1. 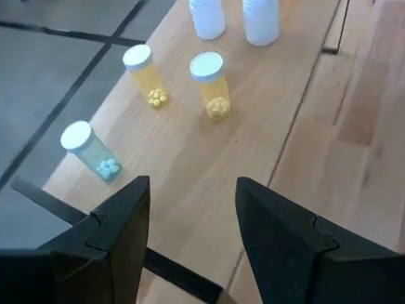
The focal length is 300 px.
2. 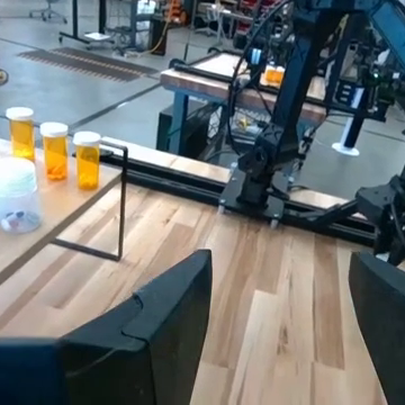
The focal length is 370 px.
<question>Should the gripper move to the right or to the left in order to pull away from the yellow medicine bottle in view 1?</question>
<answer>right</answer>
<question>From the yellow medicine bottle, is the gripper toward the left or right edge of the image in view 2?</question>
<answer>right</answer>
